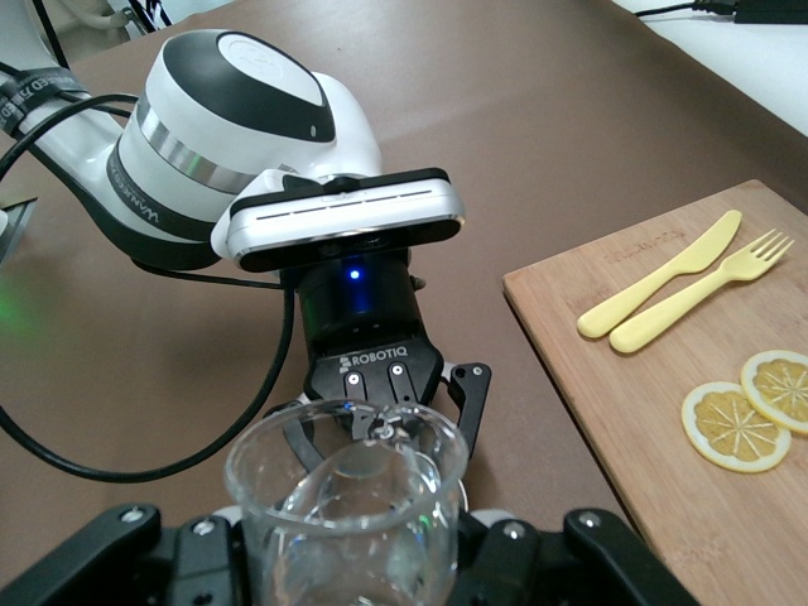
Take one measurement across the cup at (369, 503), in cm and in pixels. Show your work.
Actual size: about 5.2 cm
Edges: (237, 503), (460, 503)
Apparent size = 460 - 237 = 223 px
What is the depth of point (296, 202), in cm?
24.5
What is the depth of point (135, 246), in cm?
34.4
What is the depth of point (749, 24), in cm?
59.4
